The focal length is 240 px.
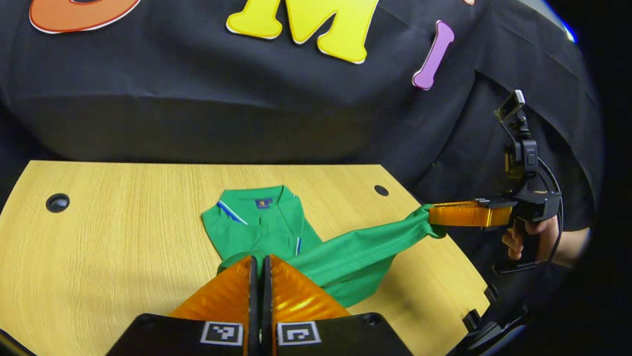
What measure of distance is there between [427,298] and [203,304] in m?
0.500

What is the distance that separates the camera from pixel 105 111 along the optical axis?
0.278 metres

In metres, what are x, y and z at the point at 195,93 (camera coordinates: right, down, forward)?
(-0.216, -0.178, 0.363)

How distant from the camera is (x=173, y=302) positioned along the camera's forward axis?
0.763 ft

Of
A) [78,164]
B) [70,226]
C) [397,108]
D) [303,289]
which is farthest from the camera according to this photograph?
[397,108]

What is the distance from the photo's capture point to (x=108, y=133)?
311mm

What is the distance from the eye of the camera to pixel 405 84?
1.994 ft

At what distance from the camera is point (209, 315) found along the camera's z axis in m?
0.074

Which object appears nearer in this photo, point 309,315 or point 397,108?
point 309,315

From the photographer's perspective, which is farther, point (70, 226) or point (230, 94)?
point (230, 94)

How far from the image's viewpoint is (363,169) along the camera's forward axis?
2.492 feet

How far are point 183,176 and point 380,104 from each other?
547mm

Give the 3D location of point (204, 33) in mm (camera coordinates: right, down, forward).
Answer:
(-173, -278, 290)

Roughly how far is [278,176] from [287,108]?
0.186 meters

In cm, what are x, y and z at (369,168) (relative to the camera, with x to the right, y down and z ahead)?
(18.3, -3.5, 78.7)

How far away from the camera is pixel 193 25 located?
269 mm

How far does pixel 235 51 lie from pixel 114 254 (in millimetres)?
440

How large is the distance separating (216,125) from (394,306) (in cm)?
54.0

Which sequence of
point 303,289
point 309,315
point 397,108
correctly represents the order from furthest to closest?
1. point 397,108
2. point 303,289
3. point 309,315

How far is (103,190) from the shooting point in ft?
0.995

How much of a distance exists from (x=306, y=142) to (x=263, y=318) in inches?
21.42

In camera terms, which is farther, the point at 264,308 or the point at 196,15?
the point at 196,15

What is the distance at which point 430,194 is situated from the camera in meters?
0.970
